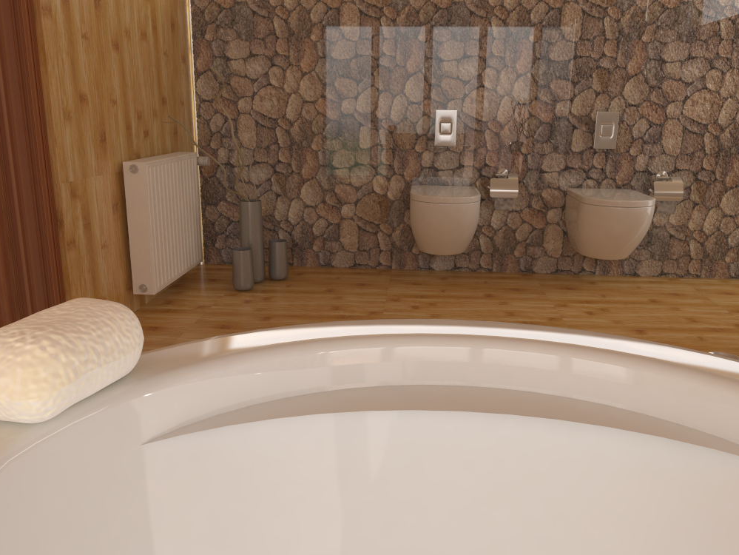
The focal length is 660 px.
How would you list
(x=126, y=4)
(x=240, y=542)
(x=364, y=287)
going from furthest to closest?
(x=364, y=287)
(x=126, y=4)
(x=240, y=542)

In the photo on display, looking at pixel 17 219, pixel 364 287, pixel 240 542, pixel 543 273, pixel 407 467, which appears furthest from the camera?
pixel 543 273

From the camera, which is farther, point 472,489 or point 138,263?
point 138,263

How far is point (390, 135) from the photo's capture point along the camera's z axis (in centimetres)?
373

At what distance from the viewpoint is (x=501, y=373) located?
729mm

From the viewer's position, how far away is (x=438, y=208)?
331 cm

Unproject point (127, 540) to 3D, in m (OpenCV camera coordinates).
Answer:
(-0.22, 0.24, 0.60)

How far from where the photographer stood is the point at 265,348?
0.70 meters

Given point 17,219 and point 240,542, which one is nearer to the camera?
point 240,542

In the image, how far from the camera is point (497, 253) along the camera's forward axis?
3853mm

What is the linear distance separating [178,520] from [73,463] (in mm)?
141

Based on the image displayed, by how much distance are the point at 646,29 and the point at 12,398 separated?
374 centimetres

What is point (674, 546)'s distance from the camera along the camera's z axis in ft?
2.18

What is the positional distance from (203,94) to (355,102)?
877 millimetres

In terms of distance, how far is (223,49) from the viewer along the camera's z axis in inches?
145

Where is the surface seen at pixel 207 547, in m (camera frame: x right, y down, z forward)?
(-0.17, 0.28, 0.67)

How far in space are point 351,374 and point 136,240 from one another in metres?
2.46

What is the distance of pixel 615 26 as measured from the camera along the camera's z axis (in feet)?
11.5

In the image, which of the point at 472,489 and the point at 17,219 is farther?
the point at 17,219

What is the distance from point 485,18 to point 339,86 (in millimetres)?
868

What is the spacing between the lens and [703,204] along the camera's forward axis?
3691 millimetres

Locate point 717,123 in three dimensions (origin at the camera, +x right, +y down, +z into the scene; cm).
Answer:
(190, -84, 358)

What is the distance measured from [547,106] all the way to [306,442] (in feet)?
10.8
